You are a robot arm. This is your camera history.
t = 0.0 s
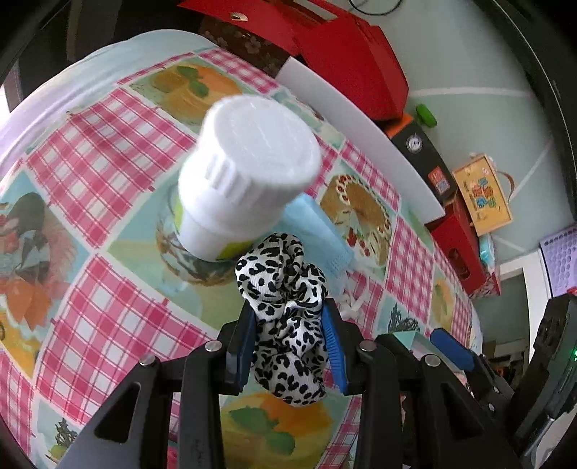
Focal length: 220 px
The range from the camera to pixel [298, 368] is 9.0 cm.
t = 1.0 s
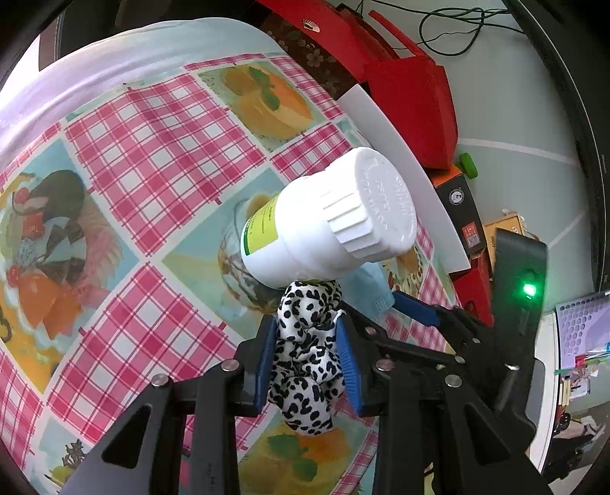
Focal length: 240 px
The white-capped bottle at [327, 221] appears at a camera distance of 9.0 cm.
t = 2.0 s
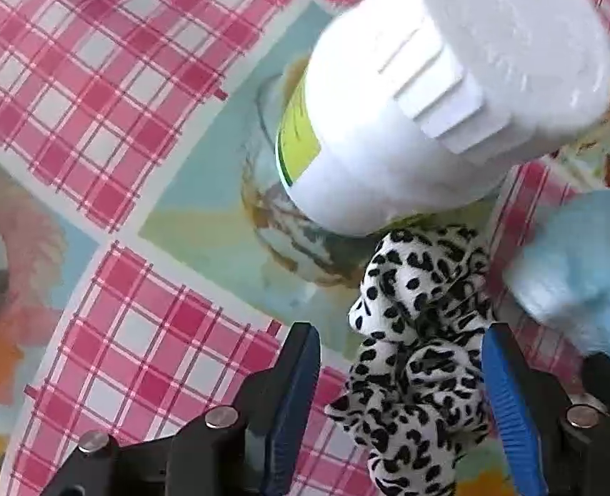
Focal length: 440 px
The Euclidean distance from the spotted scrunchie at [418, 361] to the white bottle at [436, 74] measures 9.1 cm.
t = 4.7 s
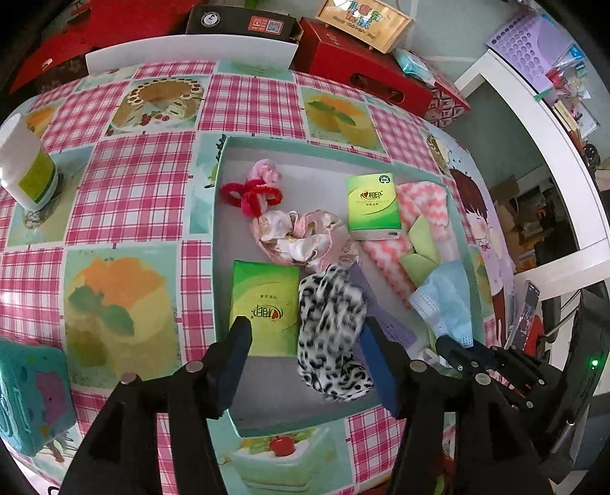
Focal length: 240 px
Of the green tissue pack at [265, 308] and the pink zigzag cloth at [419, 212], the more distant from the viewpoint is the pink zigzag cloth.
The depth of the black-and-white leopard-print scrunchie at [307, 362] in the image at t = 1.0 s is 10.3 cm.
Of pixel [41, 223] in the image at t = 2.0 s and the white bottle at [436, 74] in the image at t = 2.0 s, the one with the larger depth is pixel [41, 223] in the image at t = 2.0 s.
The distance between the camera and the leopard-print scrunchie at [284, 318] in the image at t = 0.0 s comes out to 10.2 cm.
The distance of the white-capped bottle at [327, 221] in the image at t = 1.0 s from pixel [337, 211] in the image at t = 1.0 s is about 0.6 cm.
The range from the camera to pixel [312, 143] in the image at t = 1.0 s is 21.9 cm.
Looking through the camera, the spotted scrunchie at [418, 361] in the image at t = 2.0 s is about 12.7 cm away.
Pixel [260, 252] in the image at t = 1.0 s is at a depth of 12.8 cm.
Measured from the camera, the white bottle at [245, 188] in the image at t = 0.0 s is 7.0 cm away.
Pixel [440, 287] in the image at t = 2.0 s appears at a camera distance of 12.7 cm.
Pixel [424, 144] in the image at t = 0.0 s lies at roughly 29.1 cm from the camera.
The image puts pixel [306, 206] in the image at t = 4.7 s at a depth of 21.1 cm.
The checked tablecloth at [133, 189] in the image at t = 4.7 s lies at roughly 16.0 cm from the camera.
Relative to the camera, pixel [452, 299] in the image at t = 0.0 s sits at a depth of 34.2 cm.
